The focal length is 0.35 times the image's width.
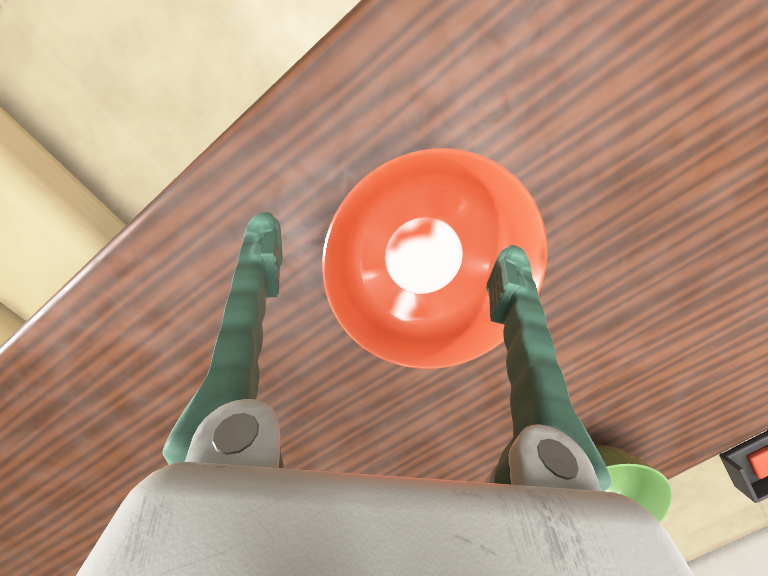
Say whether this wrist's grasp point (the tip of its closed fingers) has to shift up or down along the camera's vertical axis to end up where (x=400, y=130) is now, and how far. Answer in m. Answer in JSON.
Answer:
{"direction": "up", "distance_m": 0.121}

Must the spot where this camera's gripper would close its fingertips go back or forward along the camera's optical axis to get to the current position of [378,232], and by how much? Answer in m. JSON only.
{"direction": "forward", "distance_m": 0.103}

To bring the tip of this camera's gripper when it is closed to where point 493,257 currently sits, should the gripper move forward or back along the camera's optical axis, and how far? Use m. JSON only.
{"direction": "forward", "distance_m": 0.108}

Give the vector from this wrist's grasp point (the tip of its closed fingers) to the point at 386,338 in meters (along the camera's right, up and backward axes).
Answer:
(-0.001, -0.069, -0.105)

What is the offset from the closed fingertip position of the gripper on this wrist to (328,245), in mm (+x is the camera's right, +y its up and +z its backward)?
(-47, 12, -53)

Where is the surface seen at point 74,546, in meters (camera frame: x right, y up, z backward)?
(-0.438, -0.365, -0.413)

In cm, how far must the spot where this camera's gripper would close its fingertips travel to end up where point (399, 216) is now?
11.2

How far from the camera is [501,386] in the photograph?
1.170 ft

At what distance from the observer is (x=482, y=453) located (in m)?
0.389

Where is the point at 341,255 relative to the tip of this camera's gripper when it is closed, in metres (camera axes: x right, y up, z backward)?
(-0.041, 0.008, -0.083)

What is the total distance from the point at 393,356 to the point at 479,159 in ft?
0.577

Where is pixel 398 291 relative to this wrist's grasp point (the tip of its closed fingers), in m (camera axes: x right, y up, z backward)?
(0.012, -0.024, -0.127)

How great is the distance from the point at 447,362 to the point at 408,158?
0.176 meters

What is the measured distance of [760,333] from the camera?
34.8 cm

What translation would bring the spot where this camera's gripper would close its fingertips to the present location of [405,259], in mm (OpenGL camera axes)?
(18, 8, -119)

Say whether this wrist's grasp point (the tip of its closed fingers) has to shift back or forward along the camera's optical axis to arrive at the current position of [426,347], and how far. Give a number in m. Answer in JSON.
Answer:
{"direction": "forward", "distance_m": 0.109}

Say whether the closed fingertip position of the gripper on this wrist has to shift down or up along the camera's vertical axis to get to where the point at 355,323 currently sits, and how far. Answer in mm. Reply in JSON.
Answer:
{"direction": "down", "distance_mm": 53}

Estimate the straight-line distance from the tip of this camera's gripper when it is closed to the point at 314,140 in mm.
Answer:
157

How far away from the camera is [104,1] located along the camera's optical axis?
2.718 ft

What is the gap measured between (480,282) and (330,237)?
0.158m
